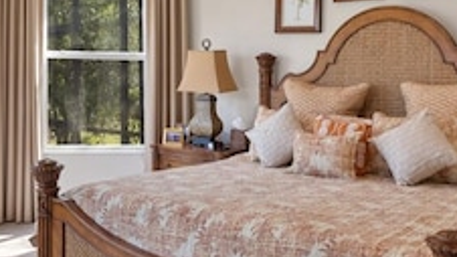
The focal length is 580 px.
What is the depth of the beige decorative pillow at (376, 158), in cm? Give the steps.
Edges: (388, 114), (378, 175)
True size ≈ 34.0 cm
Size in pixels = √((388 - 378)² + (175 - 114)²) = 62 px
Depth = focal length × true size / size in pixels = 580 × 34.0 / 62 = 318.1 cm
